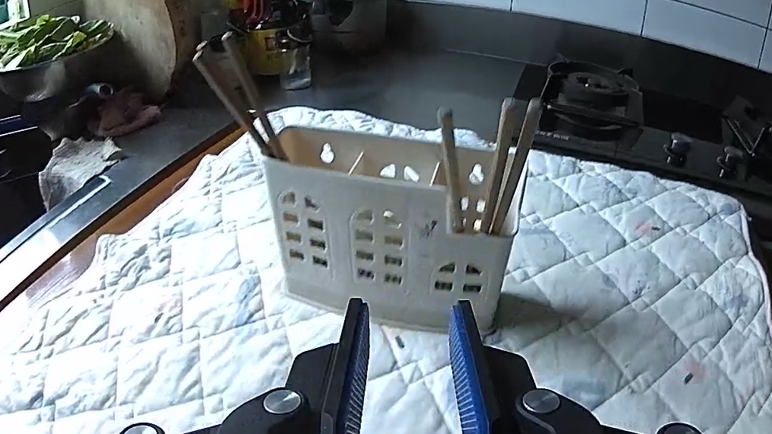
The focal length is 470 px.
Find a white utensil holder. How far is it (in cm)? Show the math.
Location: (360, 205)
Opposite edges: (274, 214), (511, 247)
Span in pixels = sqrt((511 - 274)**2 + (247 - 214)**2) = 239 px
Real span ~ 18.2 cm
Distance from the camera = focal length * real span / span in pixels = 470 * 18.2 / 239 = 35.8 cm
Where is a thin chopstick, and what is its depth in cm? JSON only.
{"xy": [496, 223], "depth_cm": 31.0}
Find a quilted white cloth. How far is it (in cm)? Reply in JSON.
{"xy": [635, 295], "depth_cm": 41.3}
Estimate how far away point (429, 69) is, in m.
1.009
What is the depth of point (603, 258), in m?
0.464
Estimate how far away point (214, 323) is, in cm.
37.7
